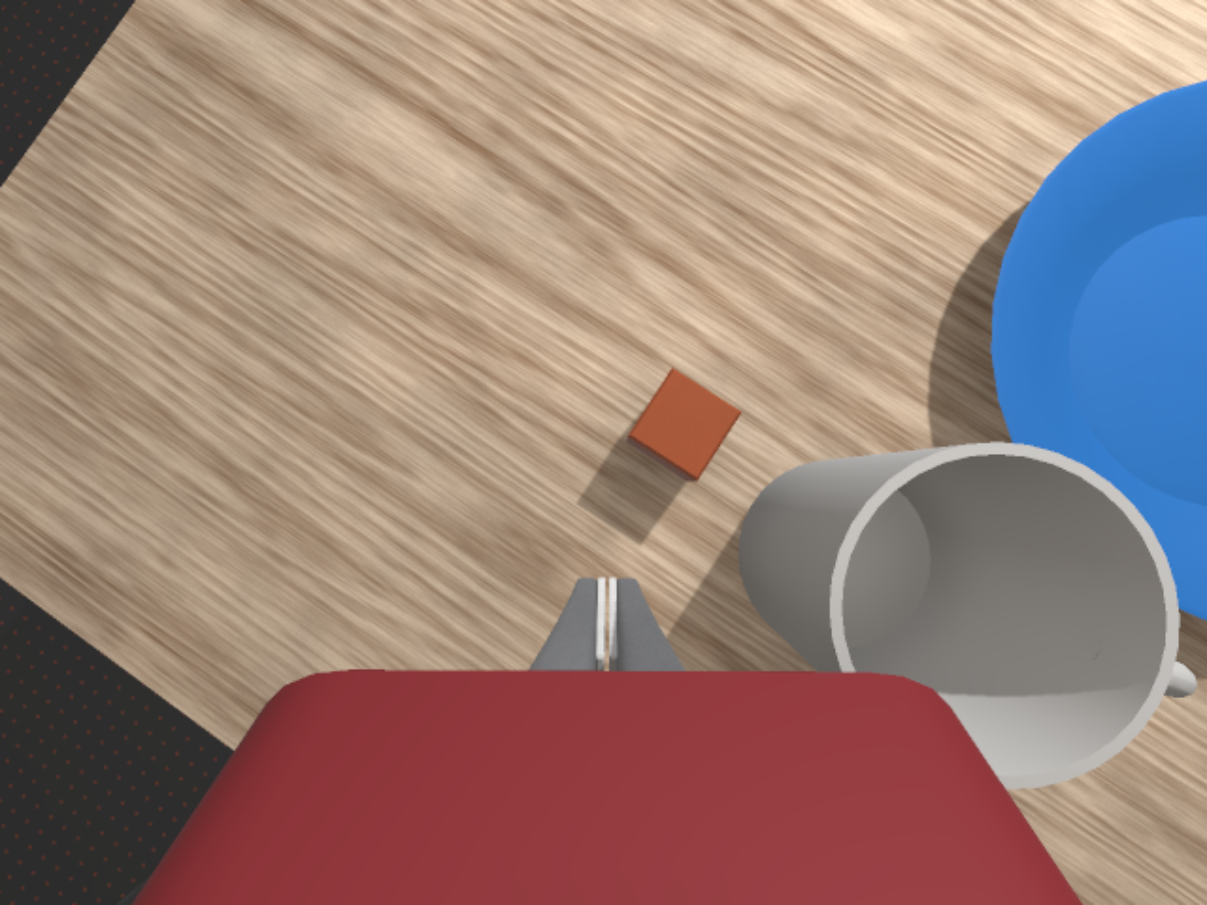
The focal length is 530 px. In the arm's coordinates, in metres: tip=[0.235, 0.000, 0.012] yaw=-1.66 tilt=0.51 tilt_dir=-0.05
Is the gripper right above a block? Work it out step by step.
Block: at (683, 427)
Going straight down, the gripper lands at: (611, 554)
Gap right in the image ≈ 0.029 m
Gap up in the image ≈ 0.052 m
Image right, in the arm's axes = (cos(yaw), sin(yaw)) = (cos(-1.66), sin(-1.66)) = (-0.089, -0.996)
Image up, in the arm's axes = (-sin(yaw), cos(yaw)) = (0.996, -0.089)
Move = gap right × image right + gap up × image up = 0.029 × (-0.089, -0.996) + 0.052 × (0.996, -0.089) = (0.049, -0.034) m
Target = tip + move = (0.235, 0.000) + (0.049, -0.034) = (0.284, -0.034) m
Length of the move = √(0.049² + (-0.034)²) = 0.060 m
Lined up (within 0.02 m)? 0.060 ≥ 0.02, so no
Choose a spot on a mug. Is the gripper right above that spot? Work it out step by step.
Mug: at (977, 594)
Going straight down, the gripper lands at: (611, 554)
Gap right in the image ≈ 0.133 m
Gap up in the image ≈ -0.010 m
Image right, in the arm's axes = (cos(yaw), sin(yaw)) = (cos(-1.66), sin(-1.66)) = (-0.089, -0.996)
Image up, in the arm's axes = (-sin(yaw), cos(yaw)) = (0.996, -0.089)
Move = gap right × image right + gap up × image up = 0.133 × (-0.089, -0.996) + (-0.010) × (0.996, -0.089) = (-0.022, -0.132) m
Target = tip + move = (0.235, 0.000) + (-0.022, -0.132) = (0.213, -0.132) m
Length of the move = √((-0.022)² + (-0.132)²) = 0.134 m
Lined up (within 0.02 m)? 0.134 ≥ 0.02, so no
